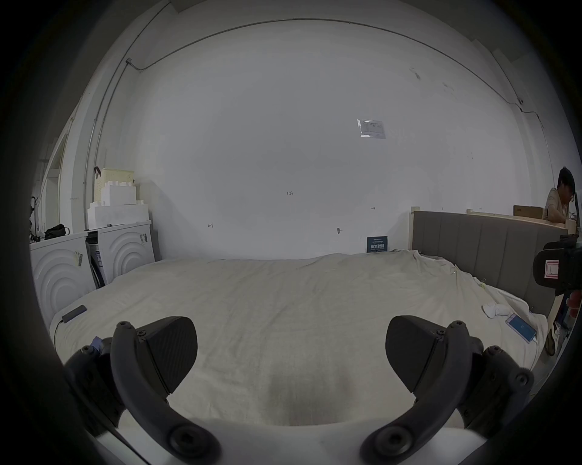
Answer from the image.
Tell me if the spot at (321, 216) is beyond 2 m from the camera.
No.

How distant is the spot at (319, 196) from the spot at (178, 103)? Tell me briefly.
Approximately 1.662 m.

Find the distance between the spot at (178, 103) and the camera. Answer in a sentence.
The depth is 1.115 m.

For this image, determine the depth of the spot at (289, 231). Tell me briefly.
1.234 m or so.

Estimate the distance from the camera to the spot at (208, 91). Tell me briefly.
Around 1.092 m.

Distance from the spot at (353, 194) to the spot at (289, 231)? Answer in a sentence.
I get 0.545 m.

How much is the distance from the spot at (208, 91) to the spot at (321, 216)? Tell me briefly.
About 1.534 m.

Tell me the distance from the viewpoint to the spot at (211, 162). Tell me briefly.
About 1.195 m.

